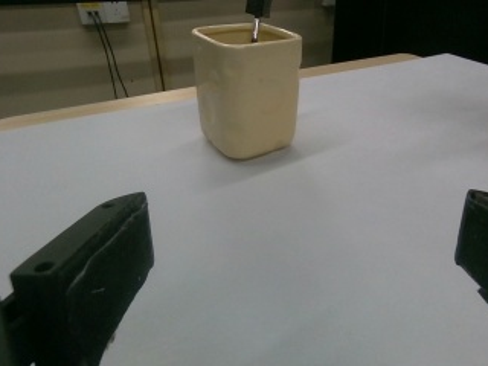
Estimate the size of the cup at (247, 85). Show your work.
Real span ≈ 13.5 cm
Edge pixels: (247, 25), (247, 157)
Span in the image = 157 − 25 = 132 px
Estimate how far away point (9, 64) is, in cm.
113.3
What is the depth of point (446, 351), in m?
0.17
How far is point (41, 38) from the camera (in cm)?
115.1
